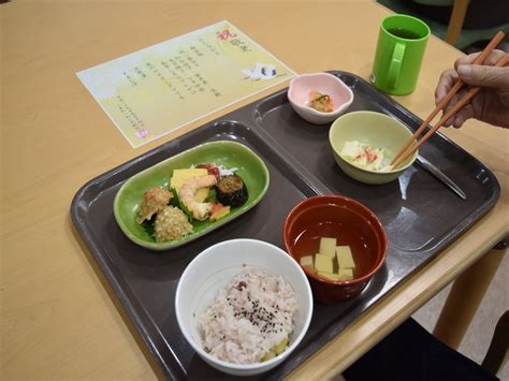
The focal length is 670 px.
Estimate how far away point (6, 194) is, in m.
0.682
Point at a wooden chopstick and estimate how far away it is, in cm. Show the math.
Pixel: (449, 94)
Opposite edges: (391, 164), (503, 32)
Apparent span = √((503 − 391)² + (164 − 32)²) = 173 px
Actual span ≈ 17.2 cm
Distance = focal length × actual span ÷ apparent span = 670 × 17.2 ÷ 173 = 66.6 cm
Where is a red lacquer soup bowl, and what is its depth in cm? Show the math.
Pixel: (345, 234)
Opposite edges: (304, 200), (367, 282)
Apparent span = √((367 − 304)² + (282 − 200)²) = 103 px
Actual span ≈ 9.8 cm
Distance = focal length × actual span ÷ apparent span = 670 × 9.8 ÷ 103 = 63.7 cm
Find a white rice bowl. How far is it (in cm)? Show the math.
Pixel: (220, 277)
Opposite edges: (175, 304), (308, 284)
Apparent span = √((308 − 175)² + (304 − 284)²) = 134 px
Actual span ≈ 11.6 cm
Distance = focal length × actual span ÷ apparent span = 670 × 11.6 ÷ 134 = 58.0 cm
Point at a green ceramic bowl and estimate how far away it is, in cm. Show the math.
Pixel: (186, 161)
Opposite edges: (115, 218), (261, 160)
Apparent span = √((261 − 115)² + (218 − 160)²) = 157 px
Actual span ≈ 15.9 cm
Distance = focal length × actual span ÷ apparent span = 670 × 15.9 ÷ 157 = 67.9 cm
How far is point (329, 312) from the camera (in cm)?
59.3
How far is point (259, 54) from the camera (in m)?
0.846
